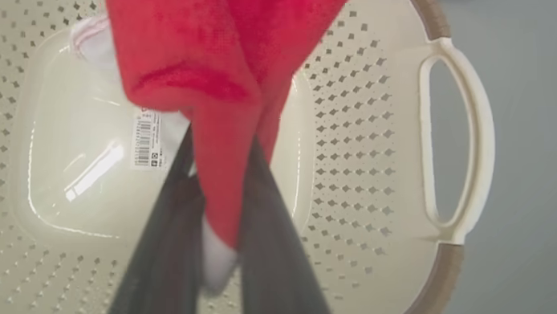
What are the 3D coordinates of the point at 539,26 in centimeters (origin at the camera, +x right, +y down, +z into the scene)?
(31.0, -15.5, 48.7)

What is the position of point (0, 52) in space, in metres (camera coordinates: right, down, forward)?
(-0.183, -0.067, 0.232)

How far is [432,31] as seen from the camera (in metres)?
0.25

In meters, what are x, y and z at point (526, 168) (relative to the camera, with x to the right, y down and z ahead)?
(0.268, 0.011, 0.466)

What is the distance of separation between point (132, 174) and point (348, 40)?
8.18 inches

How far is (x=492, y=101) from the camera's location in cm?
45.8

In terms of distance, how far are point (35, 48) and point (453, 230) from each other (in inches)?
12.02

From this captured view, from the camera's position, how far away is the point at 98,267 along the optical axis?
11.39 inches

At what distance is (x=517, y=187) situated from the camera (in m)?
0.46

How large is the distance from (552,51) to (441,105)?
0.18 m

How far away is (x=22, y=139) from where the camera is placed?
0.28 metres

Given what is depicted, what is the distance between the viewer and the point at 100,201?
1.038ft

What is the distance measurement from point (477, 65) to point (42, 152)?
0.45 metres

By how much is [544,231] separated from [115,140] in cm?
45.4

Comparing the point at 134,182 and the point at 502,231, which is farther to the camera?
the point at 502,231

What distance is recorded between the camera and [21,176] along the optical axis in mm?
284

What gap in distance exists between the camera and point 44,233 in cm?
29.1

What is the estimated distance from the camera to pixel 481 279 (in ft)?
1.44

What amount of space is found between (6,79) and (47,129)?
0.197ft
